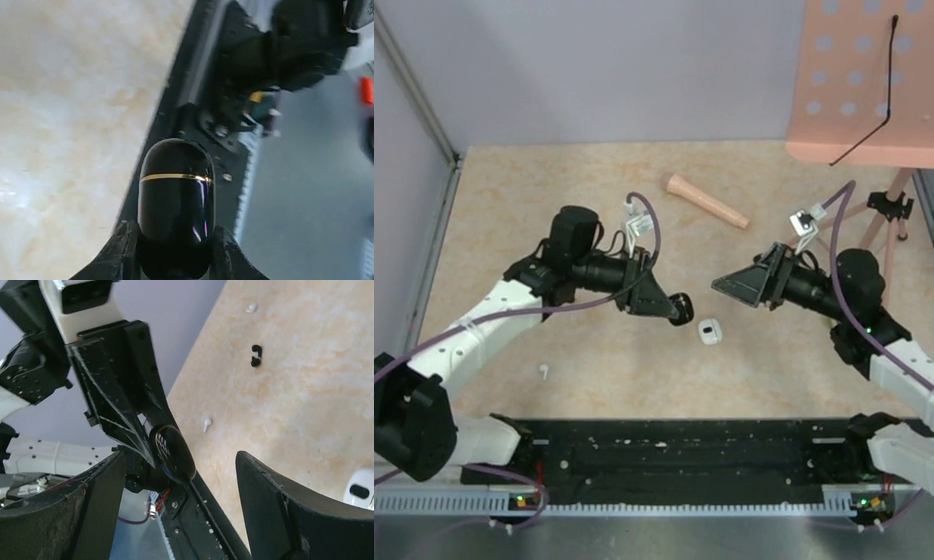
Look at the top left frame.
1. Find the depth of the glossy black oval case seen at (175, 207). Use centimeters.
12.0
2. is the spot at pixel (160, 130) closer than 20 cm to the camera
True or false?
false
3. How far apart are the spot at pixel (286, 148) and the glossy black oval case seen at (175, 207) in real space, point to point? Use centimeters.
52.7
4. The spot at pixel (286, 148): more than 100 cm from the lens or not? True or false?
false
